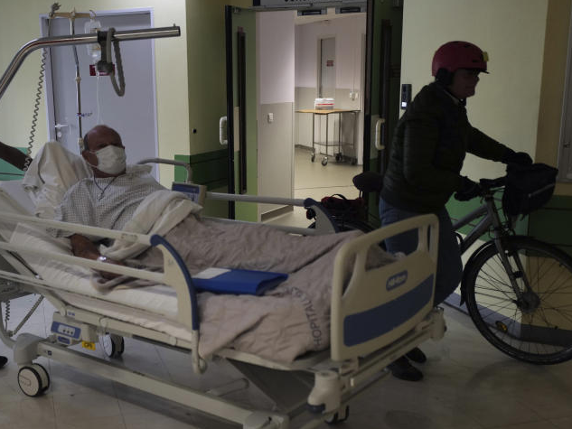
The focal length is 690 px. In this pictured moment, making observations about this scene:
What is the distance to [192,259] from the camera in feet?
9.57

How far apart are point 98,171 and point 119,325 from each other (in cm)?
96

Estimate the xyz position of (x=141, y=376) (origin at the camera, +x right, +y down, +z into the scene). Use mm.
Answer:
(-599, 670, 2829)

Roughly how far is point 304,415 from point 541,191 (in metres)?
1.56

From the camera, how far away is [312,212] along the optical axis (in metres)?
3.67

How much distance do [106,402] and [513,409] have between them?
74.0 inches

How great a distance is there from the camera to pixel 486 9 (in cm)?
402

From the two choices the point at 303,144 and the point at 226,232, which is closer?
the point at 226,232

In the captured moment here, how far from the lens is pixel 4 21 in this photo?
6.45 meters

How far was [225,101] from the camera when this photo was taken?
6348mm

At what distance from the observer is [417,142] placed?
307 centimetres

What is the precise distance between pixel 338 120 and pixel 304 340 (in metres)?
10.4

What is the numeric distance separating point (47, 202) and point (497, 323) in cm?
238

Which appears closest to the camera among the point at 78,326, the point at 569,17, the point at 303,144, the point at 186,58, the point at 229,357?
the point at 229,357

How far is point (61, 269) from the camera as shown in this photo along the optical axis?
2.93m

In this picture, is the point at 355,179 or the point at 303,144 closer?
the point at 355,179

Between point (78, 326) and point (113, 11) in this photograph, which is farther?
point (113, 11)

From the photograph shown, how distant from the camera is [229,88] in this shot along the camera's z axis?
19.3ft

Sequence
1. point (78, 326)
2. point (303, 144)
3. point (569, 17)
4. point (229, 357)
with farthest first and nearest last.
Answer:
point (303, 144) > point (569, 17) > point (78, 326) > point (229, 357)

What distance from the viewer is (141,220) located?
9.80 feet

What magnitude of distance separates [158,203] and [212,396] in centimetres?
88

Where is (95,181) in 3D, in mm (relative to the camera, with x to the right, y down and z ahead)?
(-926, -157, 3357)

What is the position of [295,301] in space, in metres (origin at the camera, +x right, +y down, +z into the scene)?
(0.03, 0.29, 2.32)
